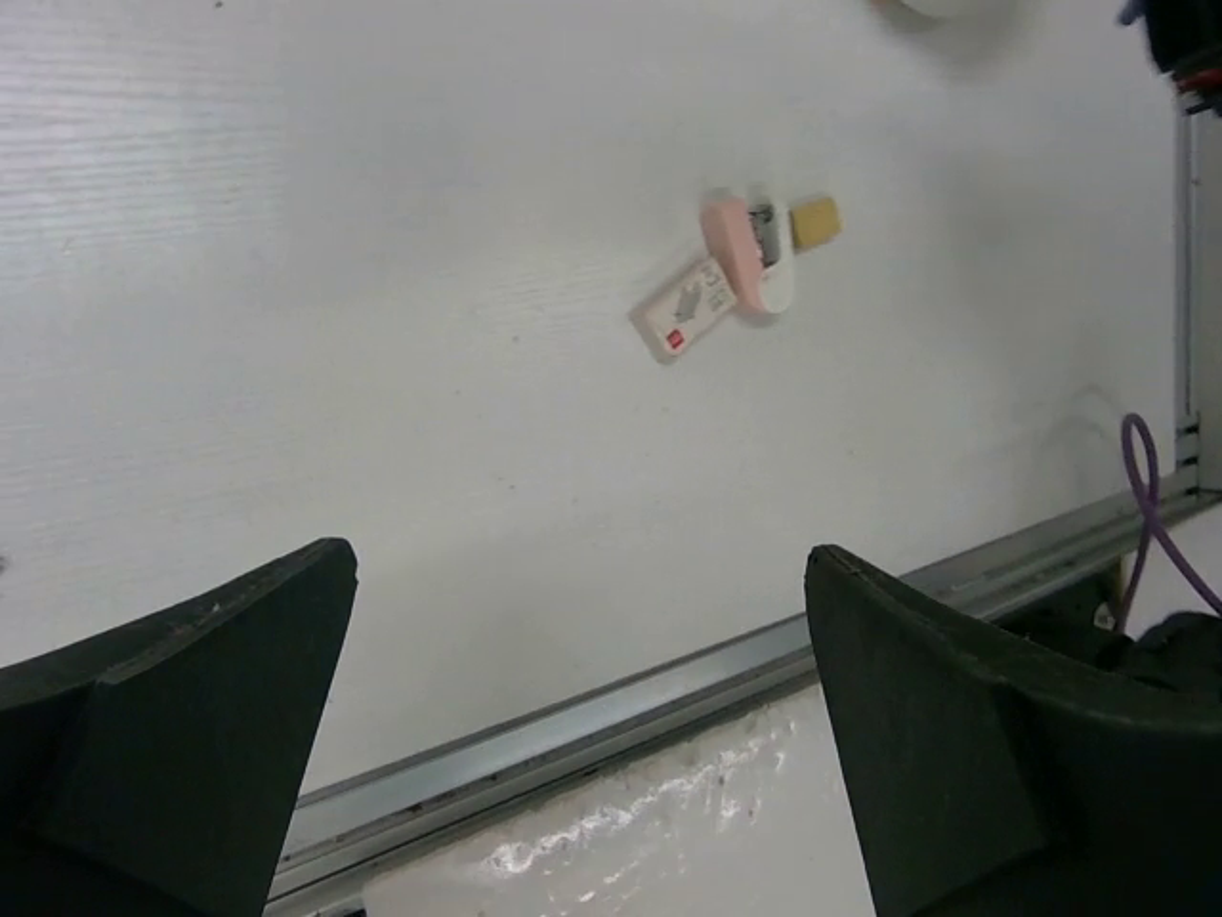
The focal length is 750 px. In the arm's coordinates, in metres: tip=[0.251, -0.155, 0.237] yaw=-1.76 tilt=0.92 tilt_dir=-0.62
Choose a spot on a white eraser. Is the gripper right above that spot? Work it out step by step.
White eraser: at (694, 304)
Spot straight below the gripper: (365, 474)
Error right in the image ≈ 0.166 m
Error up in the image ≈ 0.086 m
Image right, in the arm's axes = (cos(yaw), sin(yaw)) = (cos(-1.76), sin(-1.76)) = (-0.188, -0.982)
Image up, in the arm's axes = (-sin(yaw), cos(yaw)) = (0.982, -0.188)
Move = error right × image right + error up × image up = 0.166 × (-0.188, -0.982) + 0.086 × (0.982, -0.188) = (0.053, -0.179) m
Goal = tip + move = (0.251, -0.155) + (0.053, -0.179) = (0.304, -0.334) m
Length of the move = √(0.053² + (-0.179)²) = 0.187 m
Lined up (within 0.02 m)? 0.187 ≥ 0.02, so no
